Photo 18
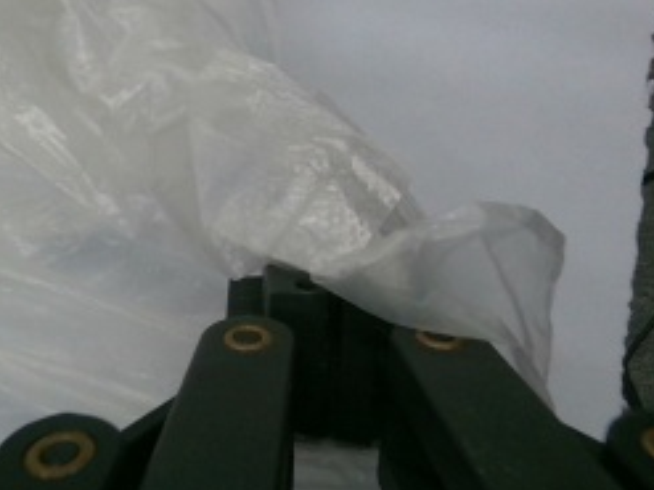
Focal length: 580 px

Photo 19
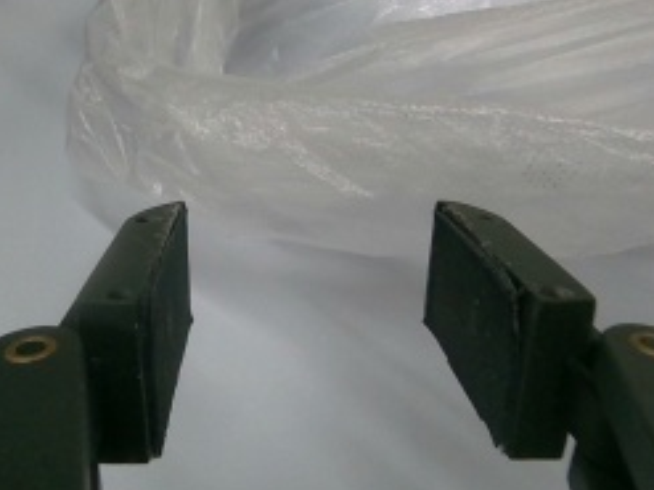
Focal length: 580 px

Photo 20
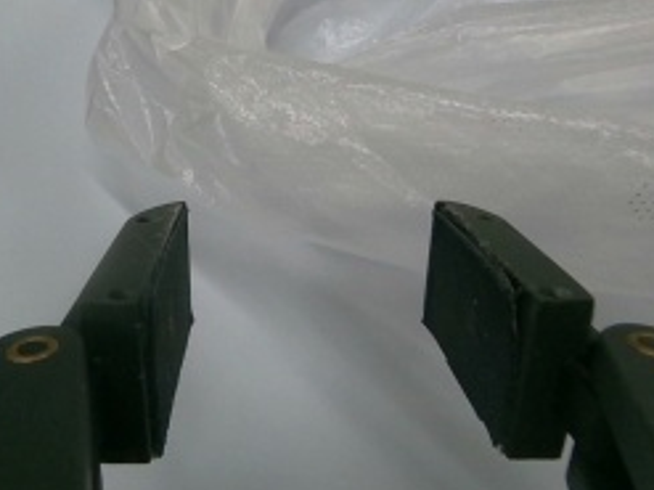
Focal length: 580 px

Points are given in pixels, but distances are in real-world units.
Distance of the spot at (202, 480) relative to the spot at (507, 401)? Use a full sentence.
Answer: Measured point to point, the spot at (507, 401) and the spot at (202, 480) are 3.3 inches apart.
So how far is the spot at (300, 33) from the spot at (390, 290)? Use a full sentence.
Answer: Going straight from the spot at (300, 33) to the spot at (390, 290) covers 3.7 inches.
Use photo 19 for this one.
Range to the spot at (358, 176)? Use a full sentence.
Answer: The spot at (358, 176) has a depth from the camera of 4.9 inches.
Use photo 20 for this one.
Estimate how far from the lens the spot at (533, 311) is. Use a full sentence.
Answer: The spot at (533, 311) appears at a camera distance of 2.8 inches.
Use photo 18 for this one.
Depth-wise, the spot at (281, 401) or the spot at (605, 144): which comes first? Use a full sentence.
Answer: When the spot at (281, 401) and the spot at (605, 144) are compared by distance to the camera, the closer is the spot at (281, 401).
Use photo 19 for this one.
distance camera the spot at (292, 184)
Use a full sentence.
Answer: Along the camera's viewing axis, the spot at (292, 184) is 5.4 inches out.
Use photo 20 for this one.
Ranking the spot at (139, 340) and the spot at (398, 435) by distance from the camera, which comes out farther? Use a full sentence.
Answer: Of the spot at (139, 340) and the spot at (398, 435), the one with the larger depth is the spot at (398, 435).
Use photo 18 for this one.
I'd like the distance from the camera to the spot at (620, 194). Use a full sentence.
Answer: The photo places the spot at (620, 194) at a depth of 5.2 inches.
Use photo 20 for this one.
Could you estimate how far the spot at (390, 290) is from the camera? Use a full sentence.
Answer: The z-distance from the camera to the spot at (390, 290) is 5.9 inches.
